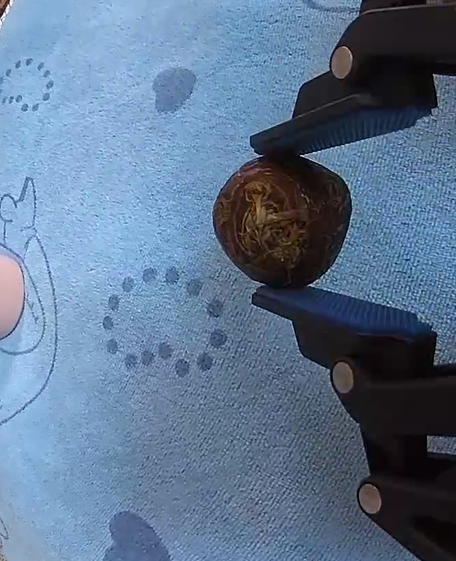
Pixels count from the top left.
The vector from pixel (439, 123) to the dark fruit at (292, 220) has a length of 3.3 inches.
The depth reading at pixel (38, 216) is 10.5 inches.
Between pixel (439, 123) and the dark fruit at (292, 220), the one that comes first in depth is the dark fruit at (292, 220).
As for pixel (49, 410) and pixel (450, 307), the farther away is pixel (49, 410).
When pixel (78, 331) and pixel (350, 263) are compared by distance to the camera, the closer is pixel (350, 263).
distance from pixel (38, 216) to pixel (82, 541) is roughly 8.3 inches
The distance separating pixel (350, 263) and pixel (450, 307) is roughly 1.6 inches.
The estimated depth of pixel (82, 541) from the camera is 6.0 inches.
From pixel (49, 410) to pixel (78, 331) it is 1.9 inches.
